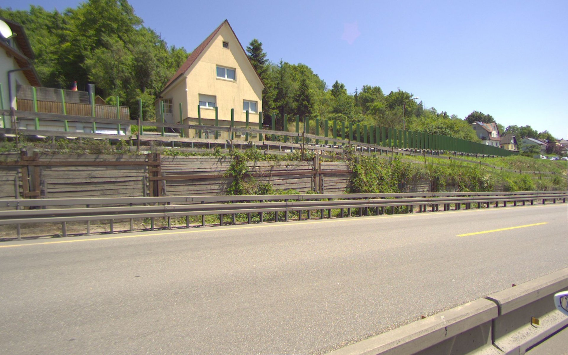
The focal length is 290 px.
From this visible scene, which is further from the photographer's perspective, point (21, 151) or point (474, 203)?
point (474, 203)

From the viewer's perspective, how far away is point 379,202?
12.6 meters

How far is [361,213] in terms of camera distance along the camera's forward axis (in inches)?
487

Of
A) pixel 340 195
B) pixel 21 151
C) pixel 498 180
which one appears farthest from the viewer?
pixel 498 180

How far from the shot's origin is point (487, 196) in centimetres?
1717

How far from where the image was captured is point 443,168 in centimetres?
1779

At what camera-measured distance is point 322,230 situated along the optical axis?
8264 mm

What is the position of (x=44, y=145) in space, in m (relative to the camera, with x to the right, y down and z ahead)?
(-6.66, -0.90, 8.03)

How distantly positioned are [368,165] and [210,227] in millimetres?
8849

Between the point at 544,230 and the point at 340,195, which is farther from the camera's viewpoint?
the point at 340,195

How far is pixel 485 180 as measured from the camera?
2010cm

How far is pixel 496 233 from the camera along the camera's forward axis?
8.10 meters

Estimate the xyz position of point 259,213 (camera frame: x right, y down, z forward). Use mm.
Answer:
(-907, 1104, 10009)

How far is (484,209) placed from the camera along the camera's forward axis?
573 inches

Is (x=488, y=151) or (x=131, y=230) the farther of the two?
(x=488, y=151)

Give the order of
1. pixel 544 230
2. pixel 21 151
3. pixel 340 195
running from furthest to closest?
pixel 340 195 → pixel 544 230 → pixel 21 151

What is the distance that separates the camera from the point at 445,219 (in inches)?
429

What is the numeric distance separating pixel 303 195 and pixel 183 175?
14.1 ft

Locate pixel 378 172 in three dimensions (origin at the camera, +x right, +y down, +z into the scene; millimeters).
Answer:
(4626, -372, 14538)

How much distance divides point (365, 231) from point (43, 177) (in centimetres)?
894

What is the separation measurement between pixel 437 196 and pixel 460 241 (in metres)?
8.54

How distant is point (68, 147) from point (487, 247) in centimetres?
1110

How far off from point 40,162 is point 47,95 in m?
14.2
